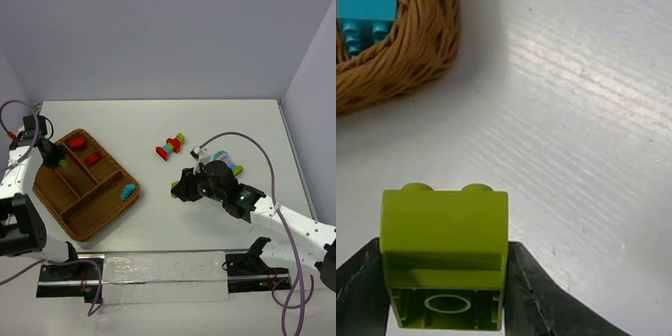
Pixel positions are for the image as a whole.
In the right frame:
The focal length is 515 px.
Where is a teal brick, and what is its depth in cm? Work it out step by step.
Location: (363, 12)
Endpoints: (337, 21), (393, 21)
Apparent span = 393 - 337 = 56 px
True span ~ 3.0 cm
Depth = focal length * true span / apparent span = 515 * 3.0 / 56 = 27.6 cm
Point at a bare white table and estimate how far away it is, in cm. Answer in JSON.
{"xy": [664, 139], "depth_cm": 26.3}
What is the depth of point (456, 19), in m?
0.319
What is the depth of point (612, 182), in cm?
27.3
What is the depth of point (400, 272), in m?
0.133
